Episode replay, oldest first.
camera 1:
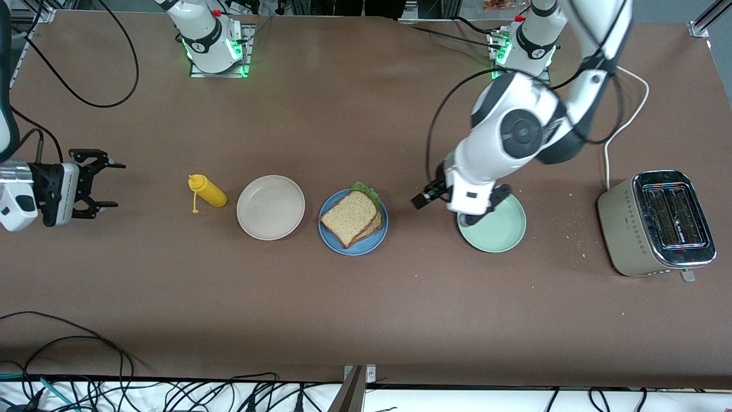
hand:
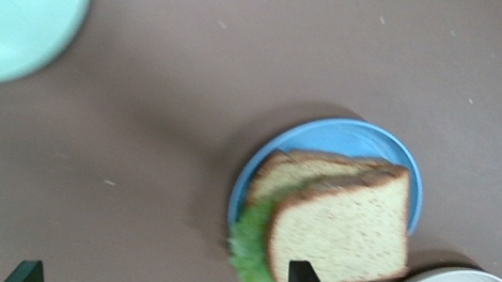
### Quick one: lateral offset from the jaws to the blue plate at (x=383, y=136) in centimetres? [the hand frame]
Right: 19.9 cm

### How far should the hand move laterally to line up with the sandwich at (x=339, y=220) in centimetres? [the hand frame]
Right: 14.7 cm

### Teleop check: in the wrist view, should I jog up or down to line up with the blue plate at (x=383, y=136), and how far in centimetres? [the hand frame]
Up: 1.7 cm

